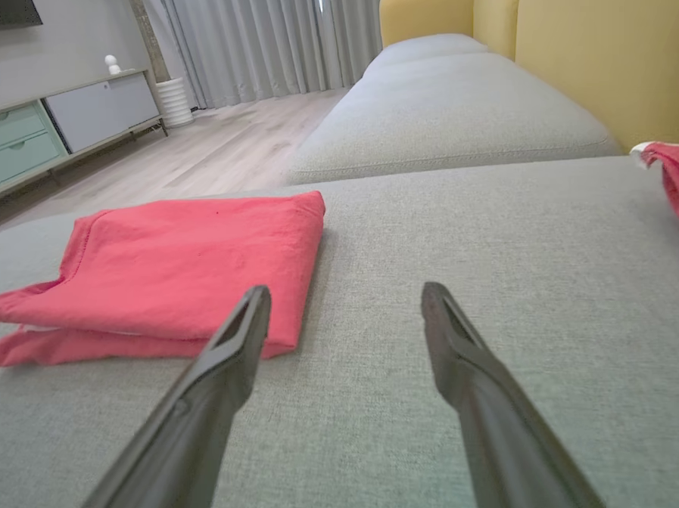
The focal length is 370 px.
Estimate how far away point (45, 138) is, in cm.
199.3
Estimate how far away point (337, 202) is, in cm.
37.3
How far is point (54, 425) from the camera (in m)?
0.207
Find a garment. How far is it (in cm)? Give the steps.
Location: (172, 266)
Edge pixels: (9, 291), (313, 273)
Apparent span = √((313 - 9)² + (291 - 273)²) = 305 px
Real span ≈ 21.2 cm
Depth = focal length · real span / apparent span = 370 · 21.2 / 305 = 25.7 cm
